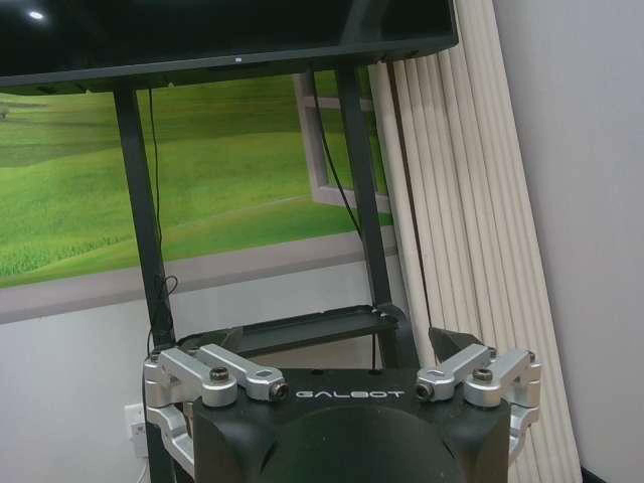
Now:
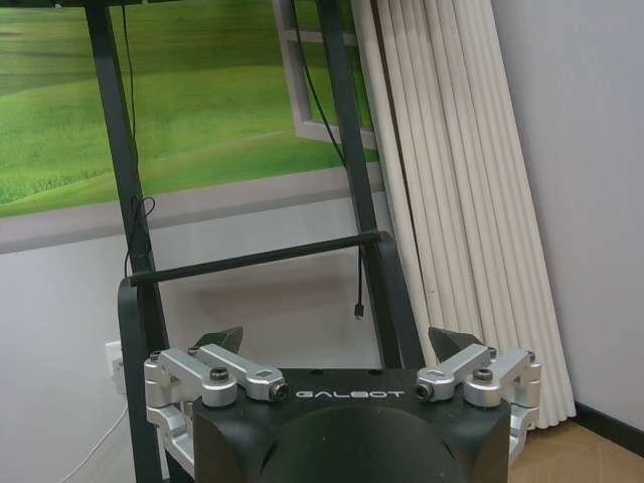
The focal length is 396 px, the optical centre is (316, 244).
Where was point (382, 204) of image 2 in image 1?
[395, 268]
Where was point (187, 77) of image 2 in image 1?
[207, 144]
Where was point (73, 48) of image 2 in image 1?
[98, 118]
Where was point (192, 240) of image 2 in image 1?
[210, 305]
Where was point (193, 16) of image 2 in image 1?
[214, 84]
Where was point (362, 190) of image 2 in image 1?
[378, 263]
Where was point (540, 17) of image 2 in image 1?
[554, 97]
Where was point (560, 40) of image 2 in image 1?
[574, 123]
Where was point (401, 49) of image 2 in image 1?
[418, 123]
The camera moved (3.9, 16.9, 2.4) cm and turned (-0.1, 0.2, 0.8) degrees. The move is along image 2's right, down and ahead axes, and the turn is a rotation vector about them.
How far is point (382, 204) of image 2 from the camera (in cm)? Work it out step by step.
Match in image 1: (395, 268)
Lens distortion: small
Without the rotation = (395, 268) rotated by (0.1, -0.2, -0.8) degrees = (394, 266)
Shift in y = 266 - 204 = 62 px
Pixels from centre = 266 - 244 = 22 px
Depth = (focal length · move down - pixels from centre · move ahead) / shift = (396 · 16.9 - 22 · 2.4) / 62 = (6692.4 - 52.8) / 62 = 6639.6 / 62 = 107.1 cm
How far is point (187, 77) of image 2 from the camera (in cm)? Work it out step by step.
Match in image 1: (207, 144)
Lens distortion: small
Without the rotation = (207, 144) rotated by (0.1, -0.2, -0.8) degrees = (204, 145)
Shift in y = 145 - 77 = 68 px
Pixels from centre = 145 - 244 = -99 px
Depth = (focal length · move down - pixels from centre · move ahead) / shift = (396 · 16.9 - (-99) · 2.4) / 68 = (6692.4 - (-237.6)) / 68 = 6930 / 68 = 101.9 cm
